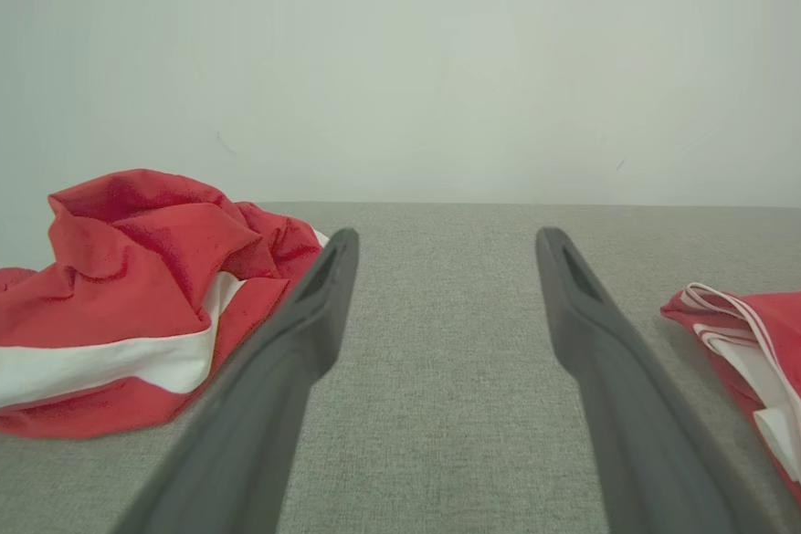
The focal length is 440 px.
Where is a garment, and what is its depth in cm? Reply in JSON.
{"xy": [73, 350], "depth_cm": 21.0}
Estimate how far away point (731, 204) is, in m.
0.684
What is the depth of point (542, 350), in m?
0.277
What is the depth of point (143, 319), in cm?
22.1
